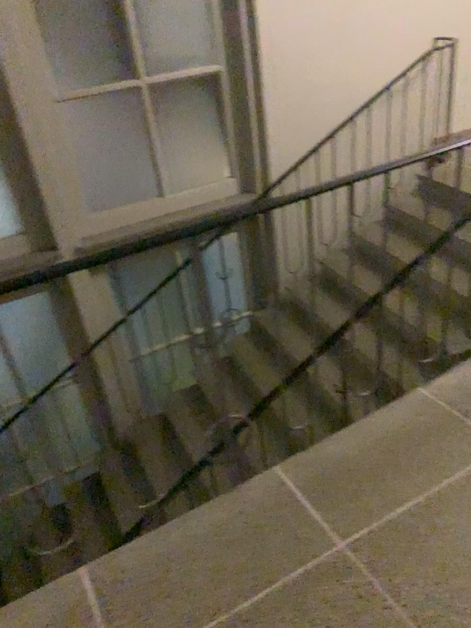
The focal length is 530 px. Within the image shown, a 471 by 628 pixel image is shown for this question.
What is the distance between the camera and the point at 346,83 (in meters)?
4.27

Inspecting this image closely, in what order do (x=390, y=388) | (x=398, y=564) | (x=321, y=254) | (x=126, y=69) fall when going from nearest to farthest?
(x=398, y=564)
(x=390, y=388)
(x=126, y=69)
(x=321, y=254)

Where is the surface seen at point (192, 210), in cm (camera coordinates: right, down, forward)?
(-34, -84, 427)

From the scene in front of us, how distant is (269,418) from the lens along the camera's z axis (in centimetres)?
274

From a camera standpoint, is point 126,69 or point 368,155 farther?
point 368,155

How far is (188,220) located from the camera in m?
4.05

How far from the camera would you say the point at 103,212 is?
3.97m

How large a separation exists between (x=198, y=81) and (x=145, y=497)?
309 cm

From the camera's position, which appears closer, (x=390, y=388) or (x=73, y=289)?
(x=390, y=388)

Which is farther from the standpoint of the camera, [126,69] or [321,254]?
[321,254]

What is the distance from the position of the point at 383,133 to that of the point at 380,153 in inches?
6.5

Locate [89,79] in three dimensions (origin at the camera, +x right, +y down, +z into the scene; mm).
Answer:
(-1003, -1607, 3594)

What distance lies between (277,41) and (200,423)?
2.89 metres

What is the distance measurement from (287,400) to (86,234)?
2.11 metres

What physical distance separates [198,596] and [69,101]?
3243 millimetres

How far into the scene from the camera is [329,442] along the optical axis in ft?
6.20

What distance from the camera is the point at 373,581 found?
1427 mm

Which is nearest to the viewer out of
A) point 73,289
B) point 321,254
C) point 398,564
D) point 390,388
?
point 398,564

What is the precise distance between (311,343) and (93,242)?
1783mm

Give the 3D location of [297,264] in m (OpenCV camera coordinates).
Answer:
(0.53, -0.43, 4.57)

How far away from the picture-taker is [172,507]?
3.67 meters

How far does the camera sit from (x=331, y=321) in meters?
3.95

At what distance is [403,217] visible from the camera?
4.09m
